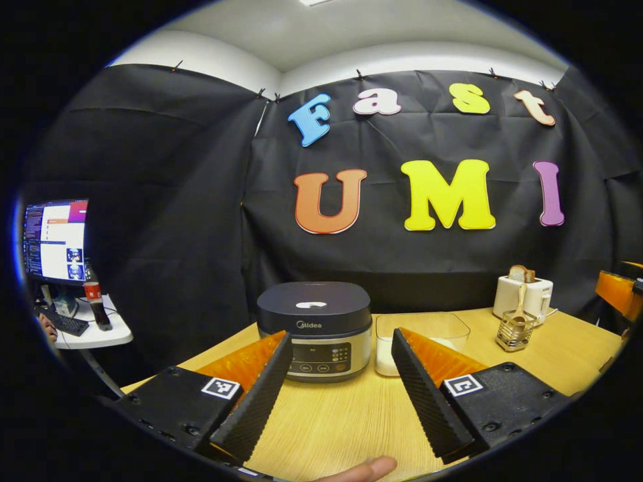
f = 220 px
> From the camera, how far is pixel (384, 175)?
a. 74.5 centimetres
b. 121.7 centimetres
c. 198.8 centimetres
a.
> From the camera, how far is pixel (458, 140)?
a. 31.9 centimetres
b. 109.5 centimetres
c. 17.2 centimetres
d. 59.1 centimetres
d.
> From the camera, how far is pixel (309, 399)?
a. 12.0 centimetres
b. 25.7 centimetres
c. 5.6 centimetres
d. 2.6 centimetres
b.
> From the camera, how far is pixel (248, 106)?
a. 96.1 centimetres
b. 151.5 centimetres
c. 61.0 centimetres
a.
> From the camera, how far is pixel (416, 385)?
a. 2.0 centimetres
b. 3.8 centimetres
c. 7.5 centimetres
c.
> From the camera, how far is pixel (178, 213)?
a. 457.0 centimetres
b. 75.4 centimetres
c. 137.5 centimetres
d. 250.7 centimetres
b.
